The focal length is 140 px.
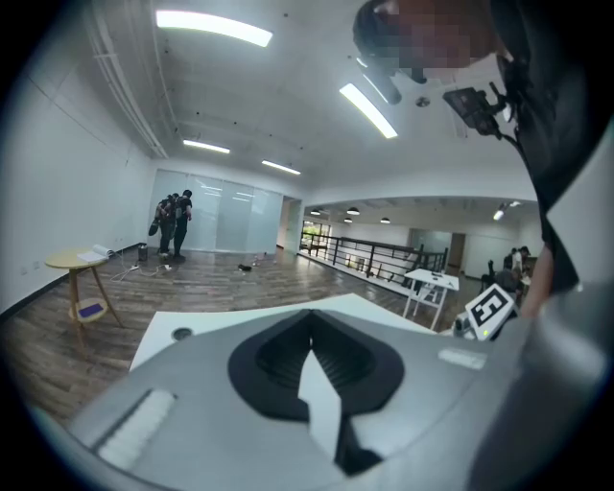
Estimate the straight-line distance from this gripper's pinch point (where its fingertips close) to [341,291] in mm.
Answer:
2717

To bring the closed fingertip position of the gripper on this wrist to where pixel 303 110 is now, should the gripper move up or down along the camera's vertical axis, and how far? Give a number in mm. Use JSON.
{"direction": "up", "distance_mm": 2796}

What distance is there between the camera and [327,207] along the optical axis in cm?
521.5

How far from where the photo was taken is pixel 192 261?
275.0 cm

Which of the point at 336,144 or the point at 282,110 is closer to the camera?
the point at 282,110

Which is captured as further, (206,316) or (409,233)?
(409,233)

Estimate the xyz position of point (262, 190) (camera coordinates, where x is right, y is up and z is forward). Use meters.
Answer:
(-1.538, 1.750, 4.540)

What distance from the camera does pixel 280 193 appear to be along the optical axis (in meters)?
4.880

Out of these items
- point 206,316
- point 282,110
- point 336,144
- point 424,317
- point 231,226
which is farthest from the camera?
point 231,226

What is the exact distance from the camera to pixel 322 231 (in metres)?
5.318

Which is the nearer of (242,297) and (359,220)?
(242,297)

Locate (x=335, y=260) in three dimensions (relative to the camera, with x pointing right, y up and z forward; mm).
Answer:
(811, -531, 4407)

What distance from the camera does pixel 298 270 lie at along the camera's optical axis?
11.560 ft

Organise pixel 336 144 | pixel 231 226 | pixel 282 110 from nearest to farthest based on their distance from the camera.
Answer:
pixel 282 110 → pixel 336 144 → pixel 231 226

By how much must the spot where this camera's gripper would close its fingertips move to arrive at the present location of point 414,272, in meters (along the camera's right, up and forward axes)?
(1.384, -0.338, 1.541)

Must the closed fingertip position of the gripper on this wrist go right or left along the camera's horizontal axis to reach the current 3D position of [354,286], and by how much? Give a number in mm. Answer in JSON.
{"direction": "right", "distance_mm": 959}

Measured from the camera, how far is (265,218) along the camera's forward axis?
15.522 feet

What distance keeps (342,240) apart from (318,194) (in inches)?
72.89

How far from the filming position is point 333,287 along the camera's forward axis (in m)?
2.768

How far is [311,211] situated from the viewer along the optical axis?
547.2cm

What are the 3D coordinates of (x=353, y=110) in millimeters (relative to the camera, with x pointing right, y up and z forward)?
(860, 2562, 2172)

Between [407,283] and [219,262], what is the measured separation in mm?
4520

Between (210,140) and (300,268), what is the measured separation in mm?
4520

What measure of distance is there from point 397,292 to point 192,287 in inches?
146.71

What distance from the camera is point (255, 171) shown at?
4292 millimetres

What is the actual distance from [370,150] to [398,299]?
143.85 inches

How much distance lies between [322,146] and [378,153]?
1.516 meters
